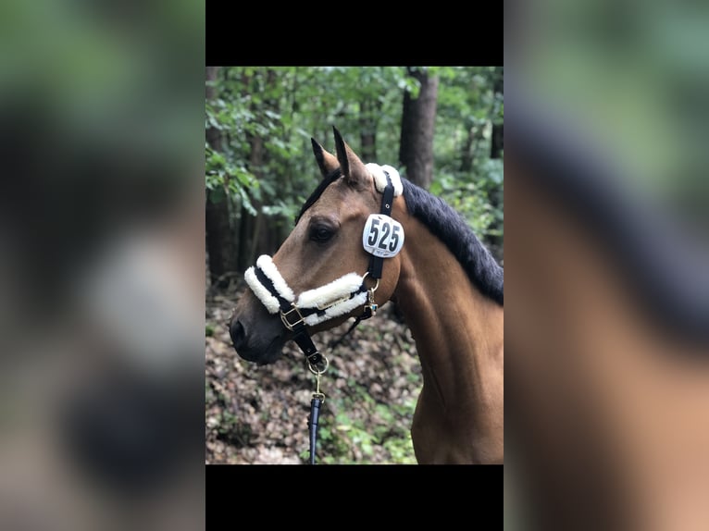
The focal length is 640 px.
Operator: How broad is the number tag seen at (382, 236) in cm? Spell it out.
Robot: Eleven centimetres
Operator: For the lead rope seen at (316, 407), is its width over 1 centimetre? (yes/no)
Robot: Yes
